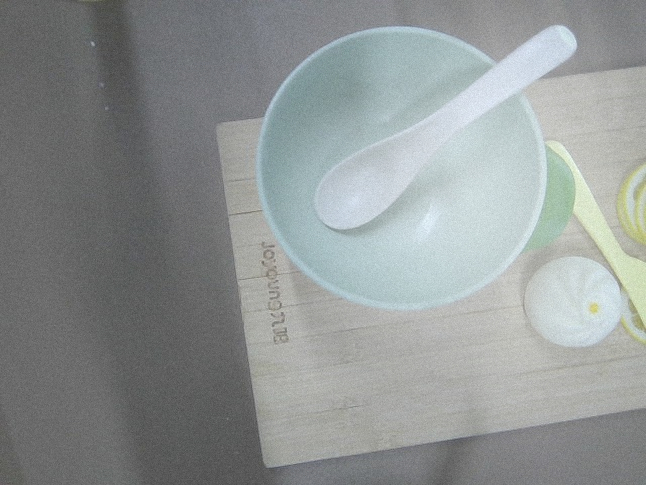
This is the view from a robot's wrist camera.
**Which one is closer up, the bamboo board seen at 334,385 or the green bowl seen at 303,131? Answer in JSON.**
{"value": "green bowl"}

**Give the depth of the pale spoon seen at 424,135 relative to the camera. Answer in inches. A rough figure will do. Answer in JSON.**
{"value_in": 9}

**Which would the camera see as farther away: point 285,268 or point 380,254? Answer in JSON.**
{"value": "point 285,268"}

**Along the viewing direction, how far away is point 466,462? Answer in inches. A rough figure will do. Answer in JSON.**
{"value_in": 13}

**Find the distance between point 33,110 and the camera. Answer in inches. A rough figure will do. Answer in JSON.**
{"value_in": 13}

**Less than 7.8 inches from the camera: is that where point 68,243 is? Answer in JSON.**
{"value": false}

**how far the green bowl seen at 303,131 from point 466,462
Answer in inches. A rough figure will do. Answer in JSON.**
{"value_in": 10}

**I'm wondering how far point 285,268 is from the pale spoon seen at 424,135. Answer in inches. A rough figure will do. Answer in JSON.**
{"value_in": 5}

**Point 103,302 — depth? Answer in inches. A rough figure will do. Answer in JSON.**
{"value_in": 13}

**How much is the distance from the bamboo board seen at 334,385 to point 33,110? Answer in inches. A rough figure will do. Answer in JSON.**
{"value_in": 11}

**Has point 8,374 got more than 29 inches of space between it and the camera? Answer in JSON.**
{"value": false}

